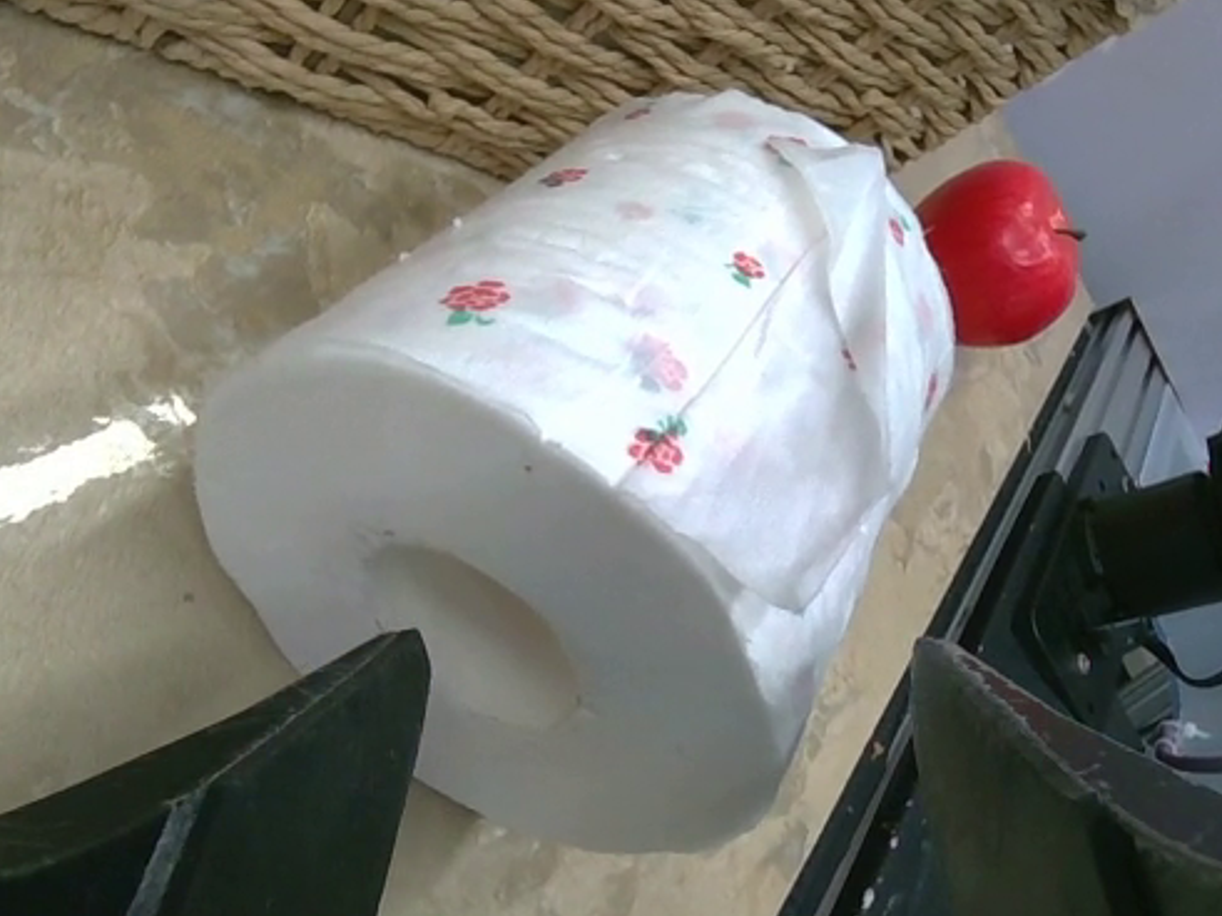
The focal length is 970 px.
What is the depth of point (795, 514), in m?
0.141
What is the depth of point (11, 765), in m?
0.149
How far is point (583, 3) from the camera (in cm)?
21.5
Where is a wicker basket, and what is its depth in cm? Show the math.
Location: (469, 28)
Edges: (118, 37), (1101, 37)
Size in pixels = 1101 − 118 = 983 px
True size ≈ 23.9 cm
Depth = focal length × true size ÷ size in pixels = 970 × 23.9 ÷ 983 = 23.6 cm
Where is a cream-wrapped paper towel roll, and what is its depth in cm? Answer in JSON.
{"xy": [601, 444], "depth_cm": 12.1}
